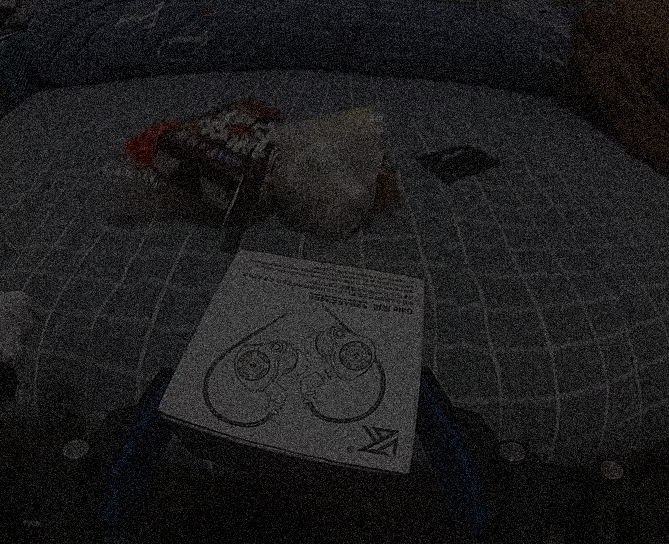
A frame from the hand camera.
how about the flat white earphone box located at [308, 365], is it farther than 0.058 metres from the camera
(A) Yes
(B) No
(A)
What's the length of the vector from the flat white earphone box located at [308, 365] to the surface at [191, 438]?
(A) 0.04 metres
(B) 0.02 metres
(A)
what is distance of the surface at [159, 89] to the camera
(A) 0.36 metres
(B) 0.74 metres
(B)
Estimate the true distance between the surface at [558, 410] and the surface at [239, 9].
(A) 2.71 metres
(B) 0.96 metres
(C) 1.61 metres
(B)
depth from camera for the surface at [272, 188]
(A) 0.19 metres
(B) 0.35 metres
(B)
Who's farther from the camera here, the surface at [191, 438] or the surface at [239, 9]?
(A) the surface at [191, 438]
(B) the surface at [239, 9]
(B)
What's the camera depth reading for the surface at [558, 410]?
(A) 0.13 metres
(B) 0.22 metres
(B)
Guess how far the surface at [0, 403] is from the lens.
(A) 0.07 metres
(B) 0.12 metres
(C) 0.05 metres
(B)
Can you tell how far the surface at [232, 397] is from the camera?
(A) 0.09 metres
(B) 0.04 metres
(A)
